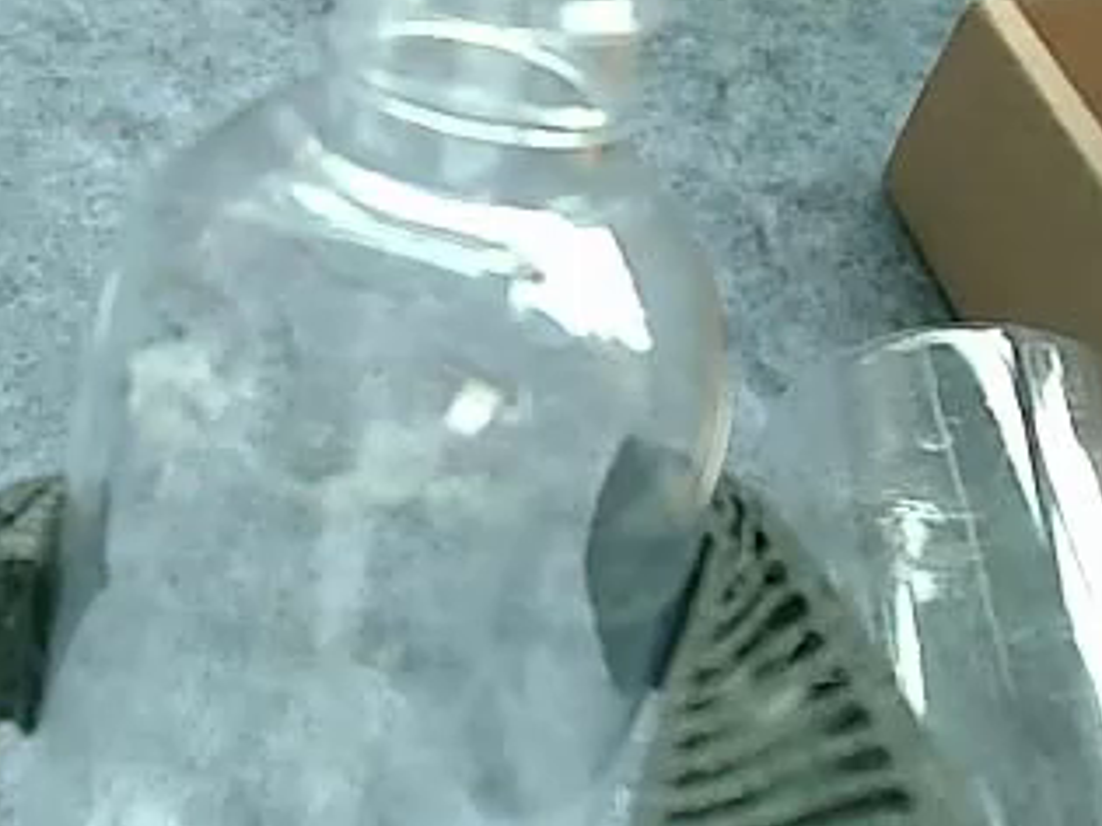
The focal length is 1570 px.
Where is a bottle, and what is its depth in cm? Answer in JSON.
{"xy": [407, 397], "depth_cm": 12.9}
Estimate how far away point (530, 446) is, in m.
0.130
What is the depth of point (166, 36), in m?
0.254
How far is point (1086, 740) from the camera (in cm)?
16.1
